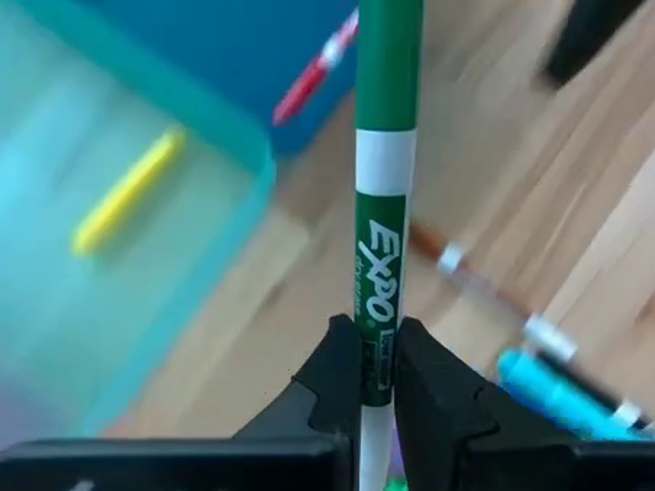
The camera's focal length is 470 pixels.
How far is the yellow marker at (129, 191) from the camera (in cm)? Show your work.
Actual span ≈ 9.0 cm
Edge pixels: (73, 252), (183, 134)
Span in pixels = √((183 - 73)² + (252 - 134)²) = 161 px
Distance from the camera = focal length · actual span / span in pixels = 470 · 9.0 / 161 = 26.3 cm
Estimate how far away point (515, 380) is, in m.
0.244
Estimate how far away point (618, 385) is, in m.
0.253
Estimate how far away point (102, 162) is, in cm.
26.9
